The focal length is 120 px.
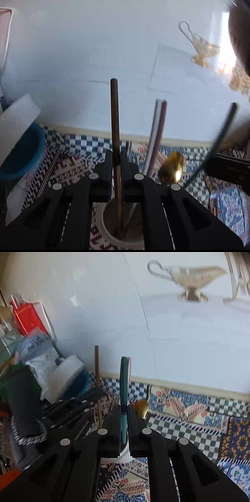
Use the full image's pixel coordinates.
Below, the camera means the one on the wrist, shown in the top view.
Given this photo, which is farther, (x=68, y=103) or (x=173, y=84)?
(x=68, y=103)

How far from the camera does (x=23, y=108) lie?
136 millimetres

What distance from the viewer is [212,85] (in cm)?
21.2

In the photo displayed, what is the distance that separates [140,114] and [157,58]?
0.126 meters

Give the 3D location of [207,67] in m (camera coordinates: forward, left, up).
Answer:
(0.187, -0.181, 0.122)

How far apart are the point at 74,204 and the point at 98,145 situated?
24.1cm

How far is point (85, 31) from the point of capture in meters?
0.153

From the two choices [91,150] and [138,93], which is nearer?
[138,93]

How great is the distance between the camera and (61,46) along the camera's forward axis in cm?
16.4

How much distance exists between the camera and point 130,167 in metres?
0.095

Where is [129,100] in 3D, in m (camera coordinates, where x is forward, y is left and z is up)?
(0.244, -0.010, 0.051)

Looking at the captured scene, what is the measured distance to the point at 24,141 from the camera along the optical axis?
230 mm

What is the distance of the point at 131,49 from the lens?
0.585 feet

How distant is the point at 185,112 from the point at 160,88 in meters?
0.093

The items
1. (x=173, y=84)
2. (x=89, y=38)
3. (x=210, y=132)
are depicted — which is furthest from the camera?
(x=210, y=132)

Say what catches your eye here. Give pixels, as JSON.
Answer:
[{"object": "shared white cup", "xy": [109, 229]}]

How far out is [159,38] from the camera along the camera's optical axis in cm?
16.2

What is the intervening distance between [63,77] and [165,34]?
21.8 cm
